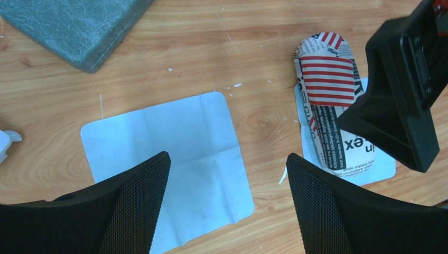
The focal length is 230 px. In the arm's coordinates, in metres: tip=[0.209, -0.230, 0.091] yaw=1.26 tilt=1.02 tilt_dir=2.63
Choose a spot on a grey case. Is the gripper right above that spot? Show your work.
Grey case: at (80, 28)
Going straight down, the gripper lands at: (202, 156)
Error right in the image ≈ -0.104 m
Error up in the image ≈ 0.094 m
Image right, in the arm's axes = (cos(yaw), sin(yaw)) = (cos(1.26), sin(1.26)) = (0.306, 0.952)
Image up, in the arm's axes = (-sin(yaw), cos(yaw)) = (-0.952, 0.306)
Move = error right · image right + error up · image up = -0.104 · (0.306, 0.952) + 0.094 · (-0.952, 0.306) = (-0.121, -0.070) m
Target = tip + move = (0.209, -0.230) + (-0.121, -0.070) = (0.088, -0.300) m
Length of the move = √((-0.121)² + (-0.070)²) = 0.140 m
Lined up (within 0.02 m)? 0.140 ≥ 0.02, so no
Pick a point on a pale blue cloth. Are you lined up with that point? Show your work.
Pale blue cloth: at (184, 127)
Going straight down, the gripper lands at: (202, 156)
Error right in the image ≈ -0.018 m
Error up in the image ≈ 0.028 m
Image right, in the arm's axes = (cos(yaw), sin(yaw)) = (cos(1.26), sin(1.26)) = (0.306, 0.952)
Image up, in the arm's axes = (-sin(yaw), cos(yaw)) = (-0.952, 0.306)
Move = error right · image right + error up · image up = -0.018 · (0.306, 0.952) + 0.028 · (-0.952, 0.306) = (-0.032, -0.009) m
Target = tip + move = (0.209, -0.230) + (-0.032, -0.009) = (0.177, -0.239) m
Length of the move = √((-0.032)² + (-0.009)²) = 0.033 m
Lined up (within 0.02 m)? 0.033 ≥ 0.02, so no
